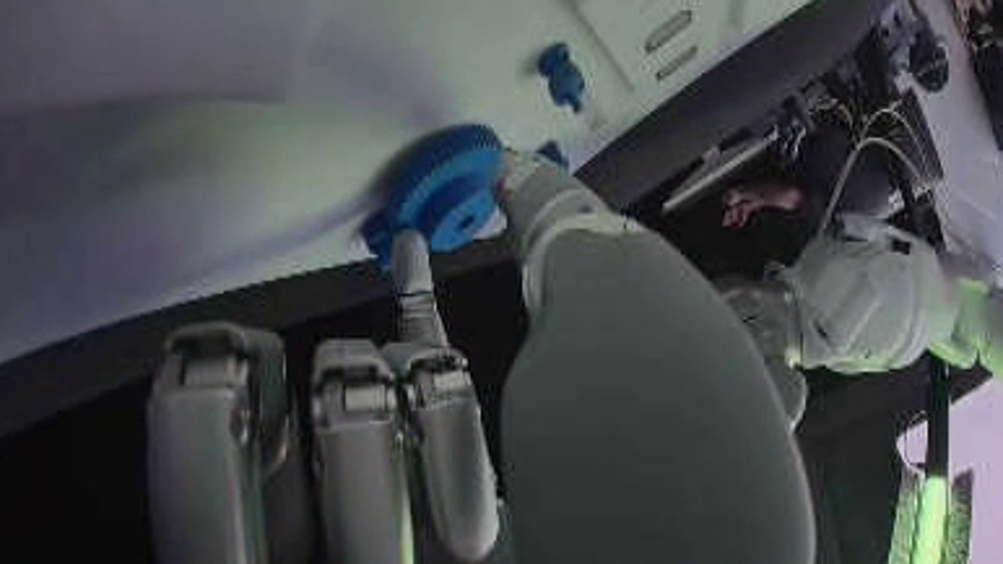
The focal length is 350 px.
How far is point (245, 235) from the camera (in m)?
0.112
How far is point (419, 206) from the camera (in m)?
0.140
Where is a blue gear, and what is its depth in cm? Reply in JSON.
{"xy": [443, 191], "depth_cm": 13.9}
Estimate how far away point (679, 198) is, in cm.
148.7
